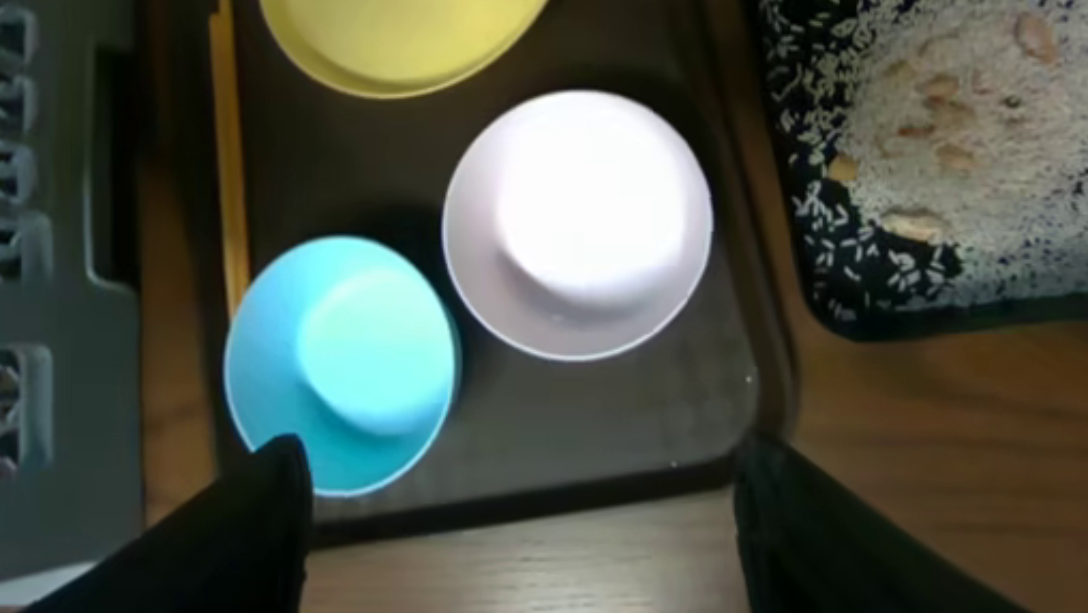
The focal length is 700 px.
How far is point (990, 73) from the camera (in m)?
0.309
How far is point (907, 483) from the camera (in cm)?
30.3
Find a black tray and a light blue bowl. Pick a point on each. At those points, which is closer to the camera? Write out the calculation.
Black tray: at (613, 431), depth ≈ 33.7 cm
Light blue bowl: at (341, 346), depth ≈ 37.6 cm
Compare the depths: 33.7 < 37.6
Answer: black tray
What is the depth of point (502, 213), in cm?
34.6
